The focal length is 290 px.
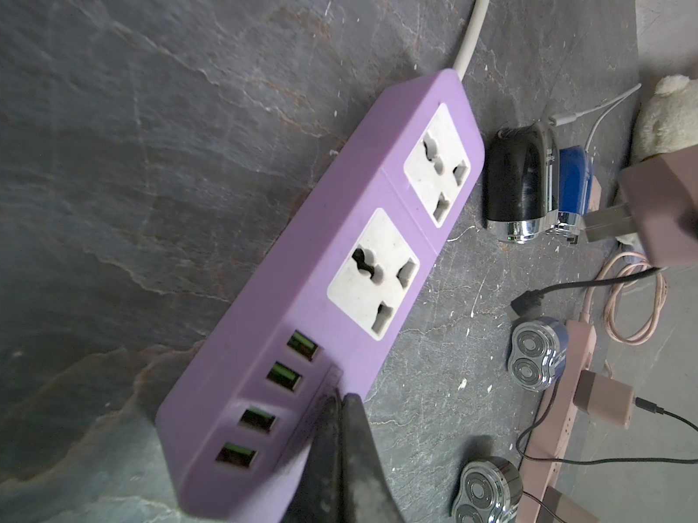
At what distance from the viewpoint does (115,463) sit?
8.7 centimetres

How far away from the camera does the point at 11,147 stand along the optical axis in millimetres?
63

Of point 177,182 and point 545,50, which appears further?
point 545,50

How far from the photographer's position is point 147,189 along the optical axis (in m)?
0.080

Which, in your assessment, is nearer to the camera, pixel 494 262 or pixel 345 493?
pixel 345 493

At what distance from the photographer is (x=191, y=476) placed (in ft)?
0.233

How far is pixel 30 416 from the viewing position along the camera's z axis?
0.240ft

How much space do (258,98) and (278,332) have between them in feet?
0.237

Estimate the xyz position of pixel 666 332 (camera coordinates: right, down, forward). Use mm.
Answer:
(677, 142, 649)

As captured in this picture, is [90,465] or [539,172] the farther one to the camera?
[539,172]

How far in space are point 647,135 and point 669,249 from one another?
20.85 inches

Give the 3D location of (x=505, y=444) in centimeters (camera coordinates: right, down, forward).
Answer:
(15.7, 17.2, 30.6)

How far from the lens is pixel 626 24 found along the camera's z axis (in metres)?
0.378

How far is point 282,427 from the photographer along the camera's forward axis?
0.085 m

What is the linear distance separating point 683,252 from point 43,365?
20.2cm

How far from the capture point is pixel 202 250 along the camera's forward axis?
0.092 metres

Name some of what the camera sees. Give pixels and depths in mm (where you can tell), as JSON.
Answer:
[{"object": "thin black cord", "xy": [581, 284]}, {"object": "pink plug", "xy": [668, 212], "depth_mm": 103}]
